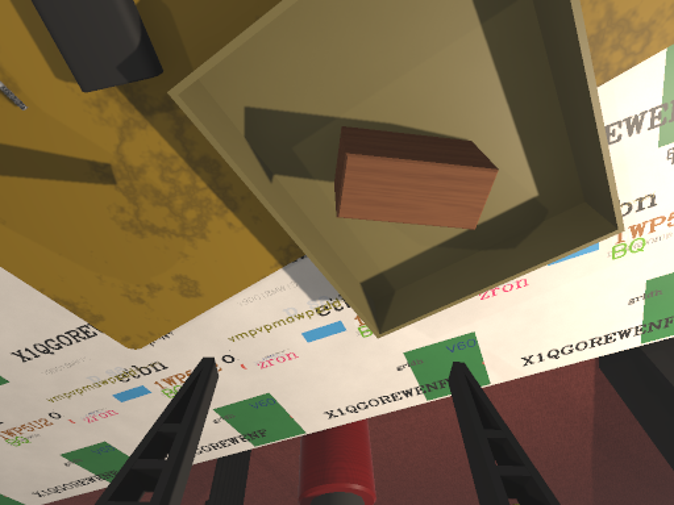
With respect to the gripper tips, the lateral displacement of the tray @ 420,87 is 41 millimetres to the right.
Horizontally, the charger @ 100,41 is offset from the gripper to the left.
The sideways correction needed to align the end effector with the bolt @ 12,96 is 154 millimetres to the left.
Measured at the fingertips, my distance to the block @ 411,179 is 90 millimetres.
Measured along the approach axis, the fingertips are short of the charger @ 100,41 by 96 millimetres.
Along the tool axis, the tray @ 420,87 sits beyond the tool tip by 114 millimetres.
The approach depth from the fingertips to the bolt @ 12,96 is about 103 millimetres.
